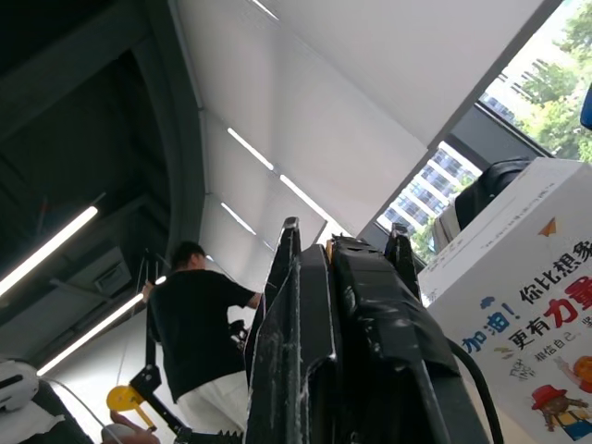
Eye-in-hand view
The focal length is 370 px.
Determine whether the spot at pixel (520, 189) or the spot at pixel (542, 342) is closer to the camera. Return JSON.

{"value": "spot at pixel (542, 342)"}

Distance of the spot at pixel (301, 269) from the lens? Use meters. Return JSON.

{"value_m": 0.073}

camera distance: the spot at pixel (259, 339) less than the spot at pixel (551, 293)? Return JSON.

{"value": true}

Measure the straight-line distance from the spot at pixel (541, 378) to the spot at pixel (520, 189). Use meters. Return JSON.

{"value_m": 0.142}

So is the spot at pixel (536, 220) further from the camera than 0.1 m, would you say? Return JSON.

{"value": true}

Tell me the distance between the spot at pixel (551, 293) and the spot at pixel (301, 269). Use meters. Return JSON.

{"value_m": 0.234}

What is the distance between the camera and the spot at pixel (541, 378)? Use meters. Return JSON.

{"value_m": 0.243}

